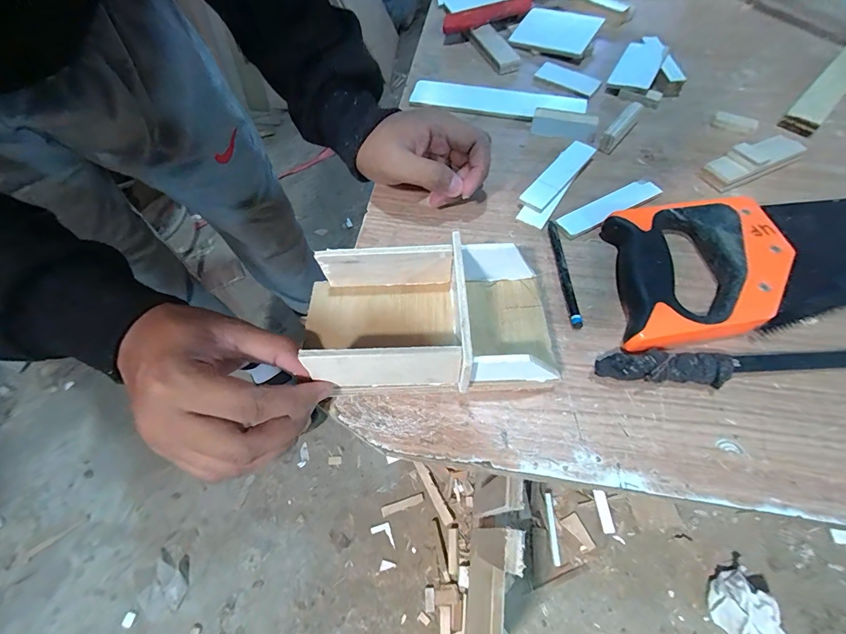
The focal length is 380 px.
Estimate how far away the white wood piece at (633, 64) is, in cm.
42.8
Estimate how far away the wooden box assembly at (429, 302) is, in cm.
24.3
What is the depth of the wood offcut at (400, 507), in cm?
89.2
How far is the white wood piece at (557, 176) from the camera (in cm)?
35.0
